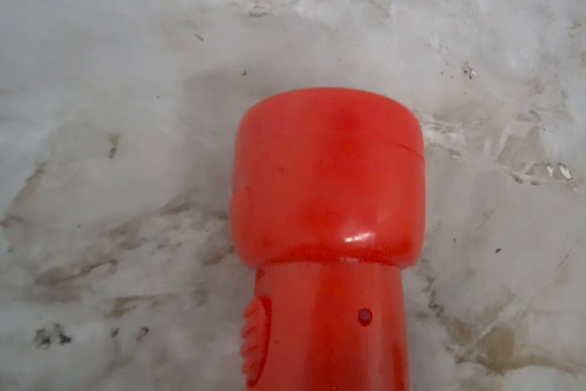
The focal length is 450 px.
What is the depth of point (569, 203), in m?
0.153
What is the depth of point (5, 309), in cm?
10.6
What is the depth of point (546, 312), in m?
0.140
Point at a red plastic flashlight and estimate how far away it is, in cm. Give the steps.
Pixel: (326, 355)
Edge pixels: (242, 346), (407, 346)
Span in the image = 407 − 242 = 165 px
Physical span ≈ 3.4 cm
Depth = focal length × physical span ÷ span in the image = 450 × 3.4 ÷ 165 = 9.3 cm
